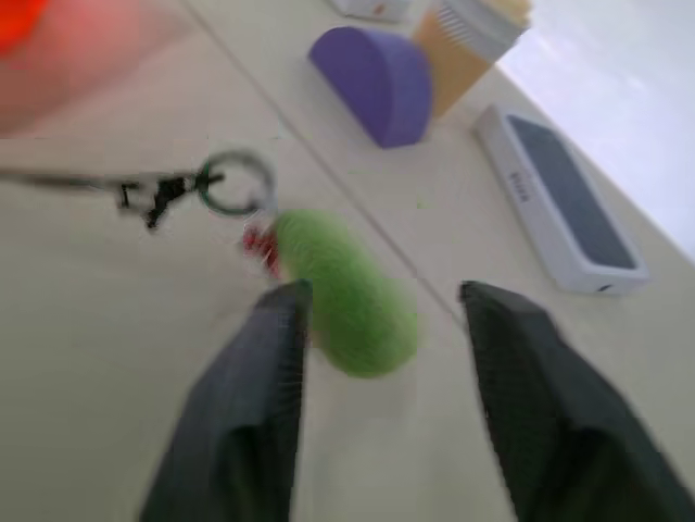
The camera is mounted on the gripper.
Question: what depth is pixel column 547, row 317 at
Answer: About 3.0 inches.

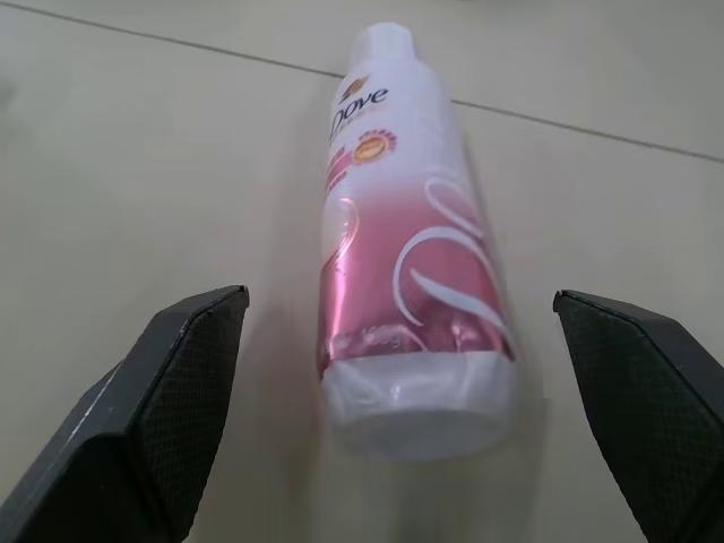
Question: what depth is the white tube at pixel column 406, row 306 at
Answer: About 3.2 inches.

